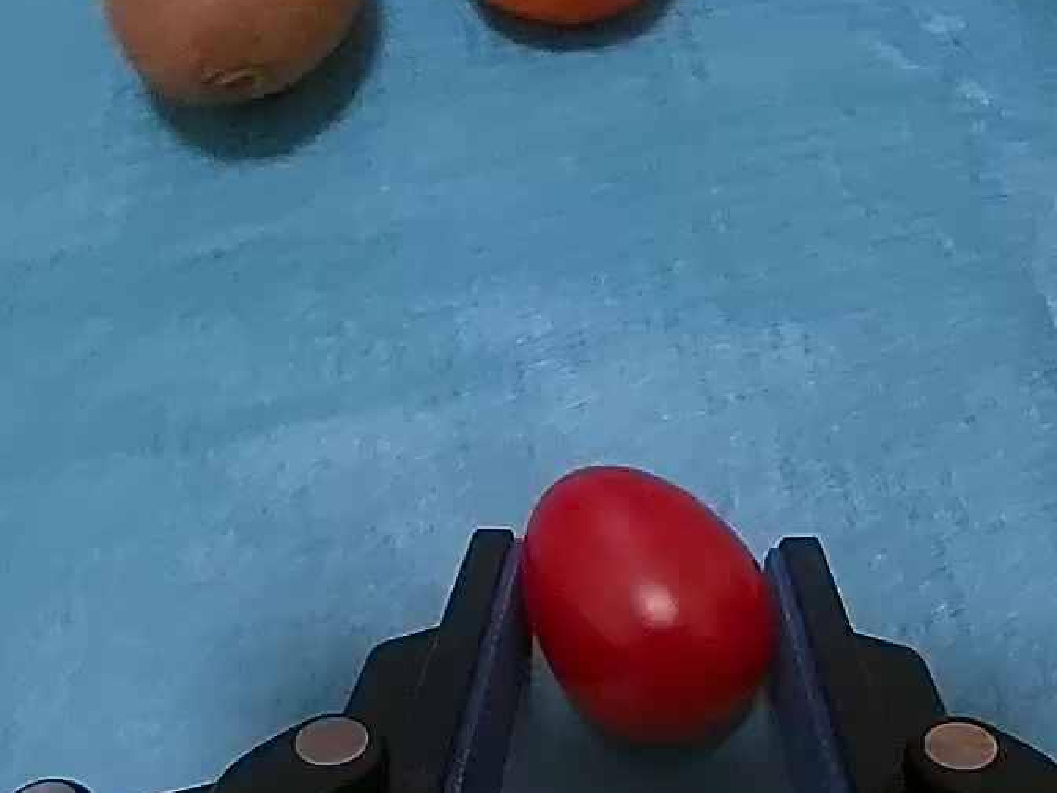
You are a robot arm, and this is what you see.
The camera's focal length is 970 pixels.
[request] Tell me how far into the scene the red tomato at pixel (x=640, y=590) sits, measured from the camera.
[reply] 101 mm
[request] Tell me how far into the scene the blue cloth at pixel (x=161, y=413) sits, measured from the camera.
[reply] 133 mm
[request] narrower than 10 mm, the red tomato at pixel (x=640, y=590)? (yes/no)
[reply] no
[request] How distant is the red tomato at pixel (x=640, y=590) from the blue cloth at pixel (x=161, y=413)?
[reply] 81 mm
